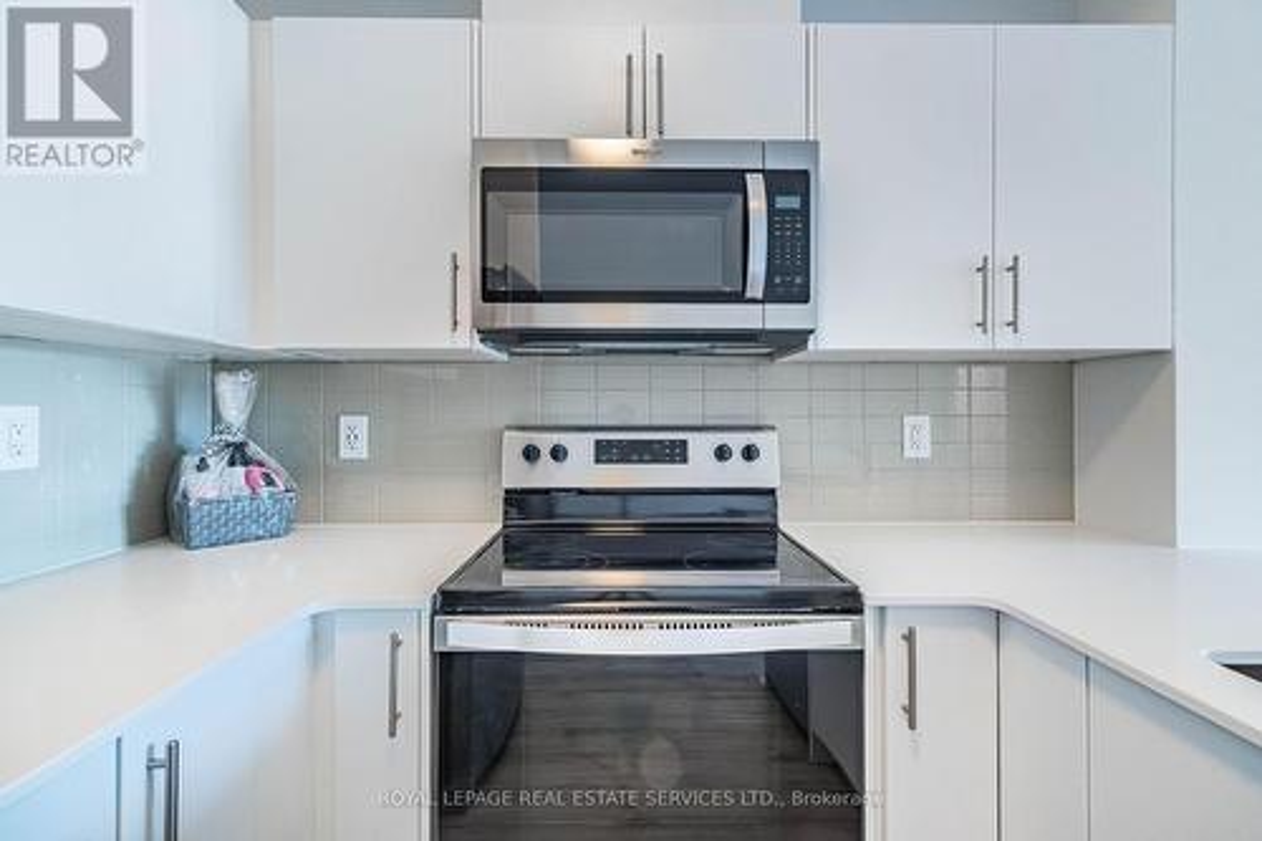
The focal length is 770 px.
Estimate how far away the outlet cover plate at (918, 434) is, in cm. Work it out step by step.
Opposite edges: (916, 414), (916, 459)
Actual span ≈ 11.9 cm
Span in the image = 459 - 414 = 45 px
Depth = focal length * actual span / span in the image = 770 * 11.9 / 45 = 203.6 cm
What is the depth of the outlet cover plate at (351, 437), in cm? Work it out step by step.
Opposite edges: (353, 414), (353, 461)
Actual span ≈ 12.2 cm
Span in the image = 461 - 414 = 47 px
Depth = focal length * actual span / span in the image = 770 * 12.2 / 47 = 199.9 cm
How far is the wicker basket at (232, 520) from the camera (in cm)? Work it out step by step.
Opposite edges: (170, 524), (295, 516)
Actual span ≈ 28.3 cm
Span in the image = sqrt((295 - 170)^2 + (524 - 516)^2) = 125 px
Depth = focal length * actual span / span in the image = 770 * 28.3 / 125 = 174.3 cm
